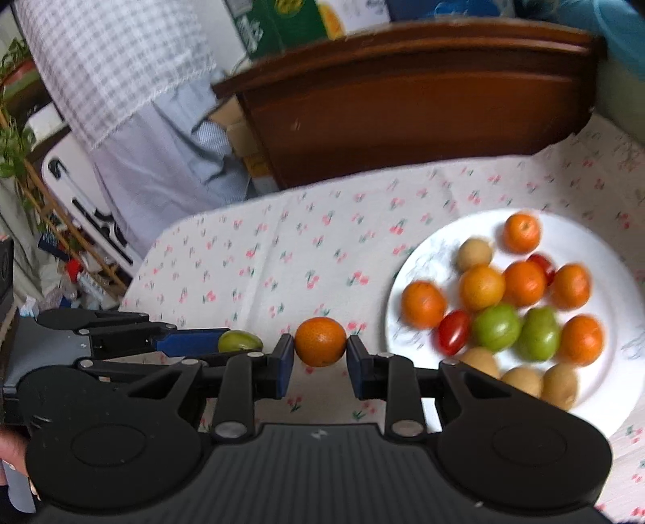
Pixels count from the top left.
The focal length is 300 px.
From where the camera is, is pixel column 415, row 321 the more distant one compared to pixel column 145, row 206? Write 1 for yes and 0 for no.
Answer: 0
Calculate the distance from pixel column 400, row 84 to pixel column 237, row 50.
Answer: 63.2 centimetres
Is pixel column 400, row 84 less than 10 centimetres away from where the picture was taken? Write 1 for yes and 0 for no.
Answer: 0
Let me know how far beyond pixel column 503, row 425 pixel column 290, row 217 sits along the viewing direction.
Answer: 28.6 centimetres
